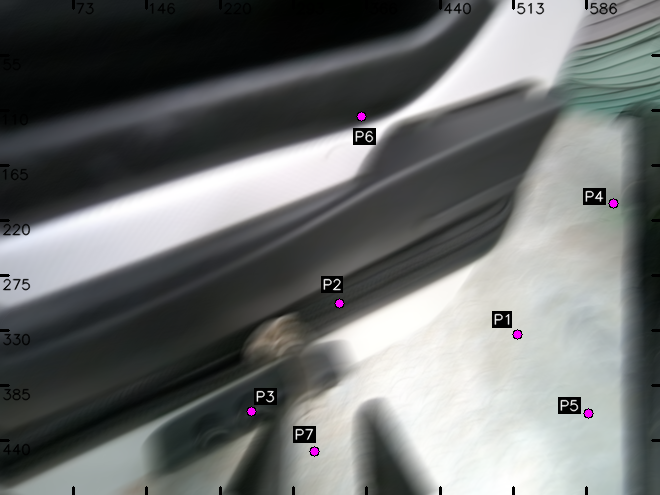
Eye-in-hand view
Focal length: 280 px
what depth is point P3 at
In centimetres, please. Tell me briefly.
Looks like 9.8 cm.
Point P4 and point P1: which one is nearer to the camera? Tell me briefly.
Point P1 is closer to the camera.
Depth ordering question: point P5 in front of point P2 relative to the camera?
no
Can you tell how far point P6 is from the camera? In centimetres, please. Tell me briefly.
About 5.8 cm from the camera.
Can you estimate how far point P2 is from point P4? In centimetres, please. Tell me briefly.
Close to 36.0 cm.
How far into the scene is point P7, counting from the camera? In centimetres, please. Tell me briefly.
It's roughly 15.6 cm from the lens.
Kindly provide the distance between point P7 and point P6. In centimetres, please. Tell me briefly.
About 16.7 cm, straight-line.
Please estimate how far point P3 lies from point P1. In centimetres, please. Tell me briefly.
My estimate is 19.4 cm.
